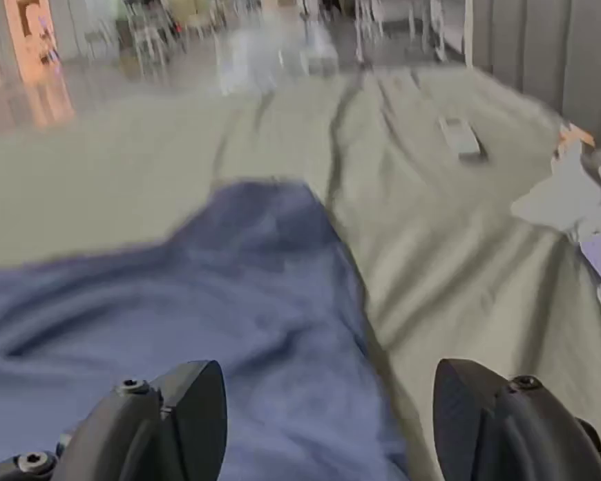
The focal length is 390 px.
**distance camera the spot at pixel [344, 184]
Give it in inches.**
21.8 in

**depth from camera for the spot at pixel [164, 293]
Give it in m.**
0.415 m

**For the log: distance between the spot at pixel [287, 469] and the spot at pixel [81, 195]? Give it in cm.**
58.4 cm

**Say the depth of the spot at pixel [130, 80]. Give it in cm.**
417.2 cm

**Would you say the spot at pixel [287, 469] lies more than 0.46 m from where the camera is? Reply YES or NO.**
NO

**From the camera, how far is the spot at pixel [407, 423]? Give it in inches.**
10.6 in

